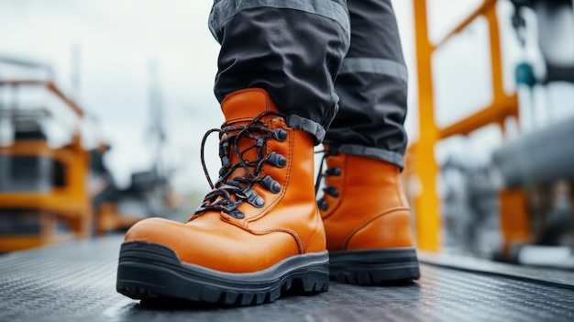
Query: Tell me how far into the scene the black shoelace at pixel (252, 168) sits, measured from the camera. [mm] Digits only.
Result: 985
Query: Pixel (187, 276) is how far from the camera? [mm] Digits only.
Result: 857
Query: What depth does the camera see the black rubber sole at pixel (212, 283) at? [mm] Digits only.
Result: 872
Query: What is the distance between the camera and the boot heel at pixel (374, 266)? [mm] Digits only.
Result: 1142
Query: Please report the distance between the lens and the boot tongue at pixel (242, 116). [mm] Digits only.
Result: 986
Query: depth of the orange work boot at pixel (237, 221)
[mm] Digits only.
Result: 930
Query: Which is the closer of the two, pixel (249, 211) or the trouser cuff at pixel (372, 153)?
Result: pixel (249, 211)
